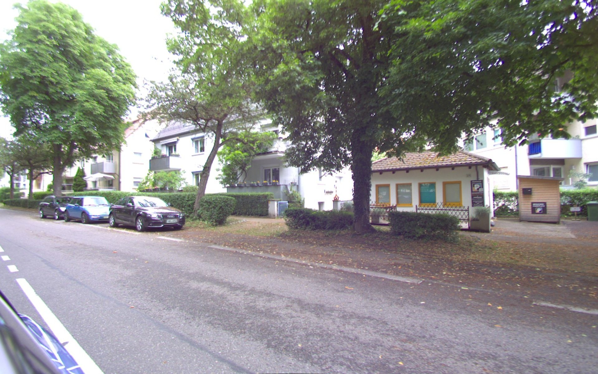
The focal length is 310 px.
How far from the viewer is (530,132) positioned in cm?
972

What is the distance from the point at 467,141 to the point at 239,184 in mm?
13997

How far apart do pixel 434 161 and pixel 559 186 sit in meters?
5.44

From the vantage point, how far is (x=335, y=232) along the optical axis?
10.2 metres

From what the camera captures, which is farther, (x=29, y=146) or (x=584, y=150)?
(x=29, y=146)

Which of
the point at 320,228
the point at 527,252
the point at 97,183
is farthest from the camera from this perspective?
the point at 97,183

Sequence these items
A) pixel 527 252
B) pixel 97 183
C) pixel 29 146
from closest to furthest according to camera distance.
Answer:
pixel 527 252 → pixel 29 146 → pixel 97 183

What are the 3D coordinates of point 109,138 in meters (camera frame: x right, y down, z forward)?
(-15.18, -3.77, 25.56)

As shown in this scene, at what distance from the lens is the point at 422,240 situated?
28.3 ft

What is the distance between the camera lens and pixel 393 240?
8.77 metres

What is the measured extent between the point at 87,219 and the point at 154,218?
6.08 m

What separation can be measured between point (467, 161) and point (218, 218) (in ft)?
38.7

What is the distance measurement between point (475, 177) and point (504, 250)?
7194mm

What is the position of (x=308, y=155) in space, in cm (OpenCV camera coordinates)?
(59, -117, 1254)

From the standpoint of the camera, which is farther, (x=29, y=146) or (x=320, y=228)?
(x=29, y=146)

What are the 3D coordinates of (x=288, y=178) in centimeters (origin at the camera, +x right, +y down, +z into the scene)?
(-42, -47, 2083)

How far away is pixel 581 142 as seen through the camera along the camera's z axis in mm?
18685

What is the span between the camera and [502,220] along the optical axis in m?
15.8

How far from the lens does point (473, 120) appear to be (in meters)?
9.63

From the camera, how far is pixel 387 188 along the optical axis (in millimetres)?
16991

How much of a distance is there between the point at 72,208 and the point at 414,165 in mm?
18569

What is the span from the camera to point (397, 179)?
54.2ft
